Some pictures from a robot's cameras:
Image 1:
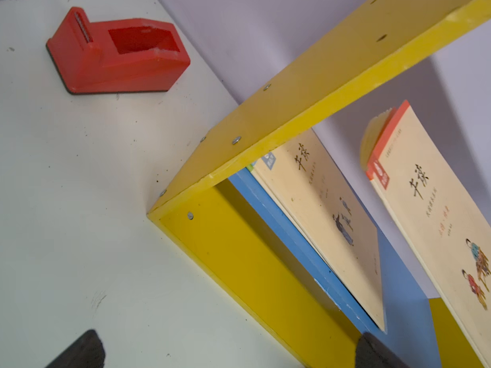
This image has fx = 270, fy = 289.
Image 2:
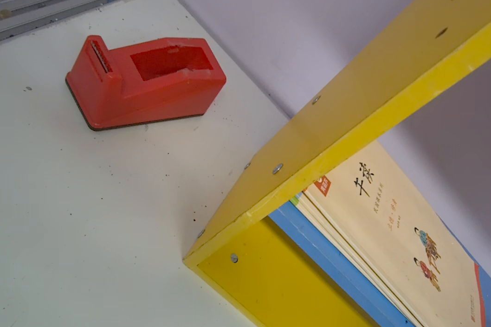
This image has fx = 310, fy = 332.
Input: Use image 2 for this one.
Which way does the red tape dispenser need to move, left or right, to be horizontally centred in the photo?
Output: Right.
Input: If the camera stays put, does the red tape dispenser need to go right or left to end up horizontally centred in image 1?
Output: Right.
